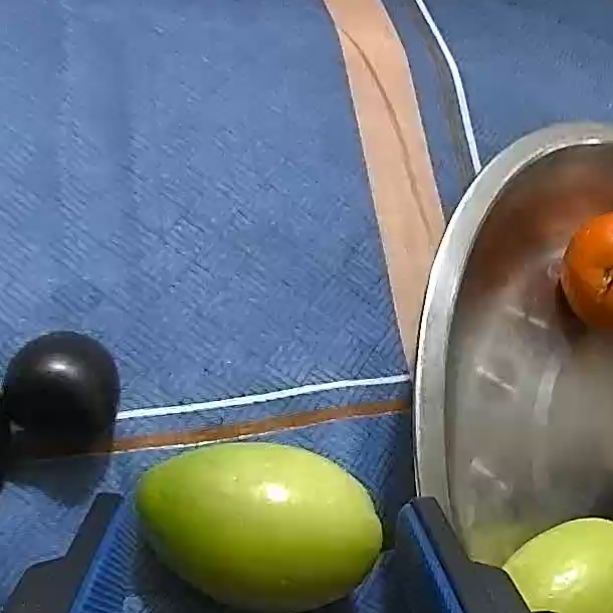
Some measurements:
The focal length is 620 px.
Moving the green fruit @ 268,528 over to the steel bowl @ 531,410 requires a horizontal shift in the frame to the right.
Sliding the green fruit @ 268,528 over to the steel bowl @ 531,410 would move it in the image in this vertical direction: up.
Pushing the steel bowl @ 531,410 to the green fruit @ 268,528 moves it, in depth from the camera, closer
